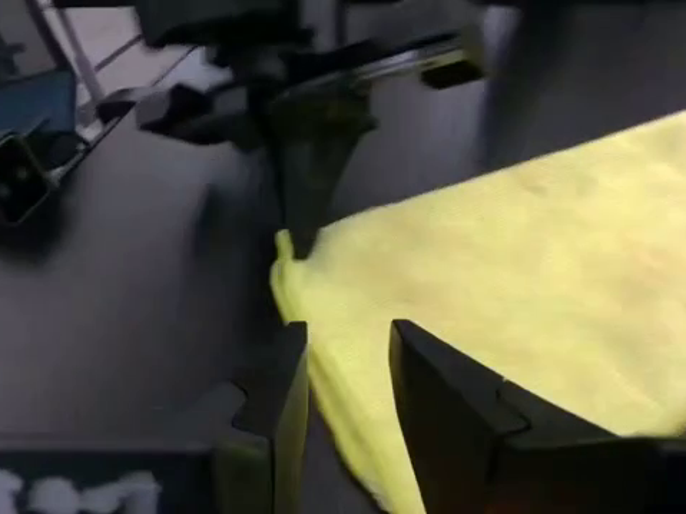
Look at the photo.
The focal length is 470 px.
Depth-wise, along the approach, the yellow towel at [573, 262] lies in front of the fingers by 0.118 metres.
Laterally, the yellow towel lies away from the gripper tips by 0.123 metres right.
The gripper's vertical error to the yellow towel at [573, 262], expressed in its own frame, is 0.026 metres down.
